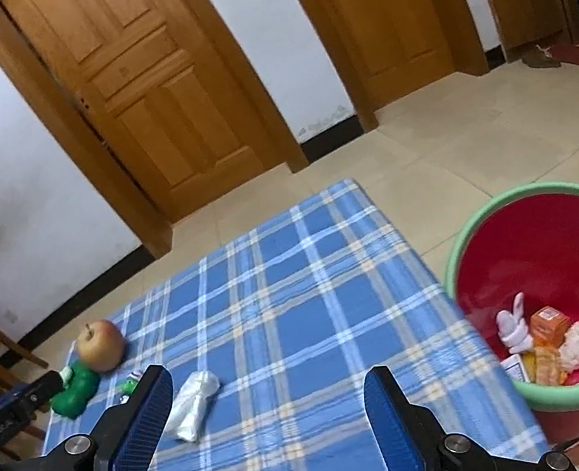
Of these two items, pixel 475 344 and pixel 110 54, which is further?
pixel 110 54

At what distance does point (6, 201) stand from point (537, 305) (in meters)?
2.209

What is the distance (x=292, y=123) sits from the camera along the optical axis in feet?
5.907

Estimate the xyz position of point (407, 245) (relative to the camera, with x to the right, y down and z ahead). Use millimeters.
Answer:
(120, 9, 355)

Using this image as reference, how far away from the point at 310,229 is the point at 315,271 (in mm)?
80

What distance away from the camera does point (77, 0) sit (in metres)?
1.385

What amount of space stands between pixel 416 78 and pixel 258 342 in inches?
85.54

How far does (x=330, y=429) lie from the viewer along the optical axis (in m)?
0.244

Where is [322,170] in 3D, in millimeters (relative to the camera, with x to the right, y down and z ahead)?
(167, -331, 1807)

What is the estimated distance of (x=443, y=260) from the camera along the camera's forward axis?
1.039 meters

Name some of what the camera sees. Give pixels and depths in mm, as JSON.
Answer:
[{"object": "crumpled white wrapper", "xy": [195, 404], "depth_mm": 294}]

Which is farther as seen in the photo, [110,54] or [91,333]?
[110,54]

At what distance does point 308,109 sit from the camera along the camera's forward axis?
1.782 m

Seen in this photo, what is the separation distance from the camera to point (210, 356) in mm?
364

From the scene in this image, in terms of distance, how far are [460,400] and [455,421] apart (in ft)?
0.052

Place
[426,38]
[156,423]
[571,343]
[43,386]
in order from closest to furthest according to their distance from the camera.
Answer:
[156,423], [43,386], [571,343], [426,38]

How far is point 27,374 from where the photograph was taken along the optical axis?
1.759m

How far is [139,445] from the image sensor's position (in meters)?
0.076
